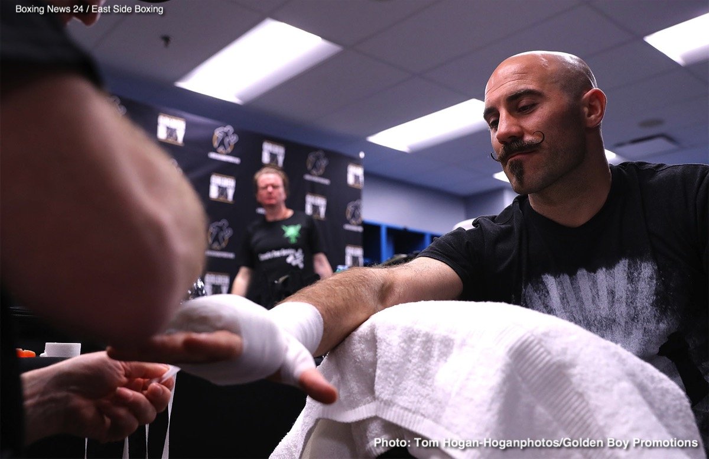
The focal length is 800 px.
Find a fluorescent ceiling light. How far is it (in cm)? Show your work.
Pixel: (257, 62)
Edge pixels: (176, 85), (328, 41)
Size in pixels = √((328 - 176)² + (85 - 41)²) = 158 px
True size ≈ 87.3 cm
Distance = focal length · true size / size in pixels = 800 · 87.3 / 158 = 442.0 cm
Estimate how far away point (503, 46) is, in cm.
415.6
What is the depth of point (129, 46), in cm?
418.9
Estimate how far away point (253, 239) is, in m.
4.082
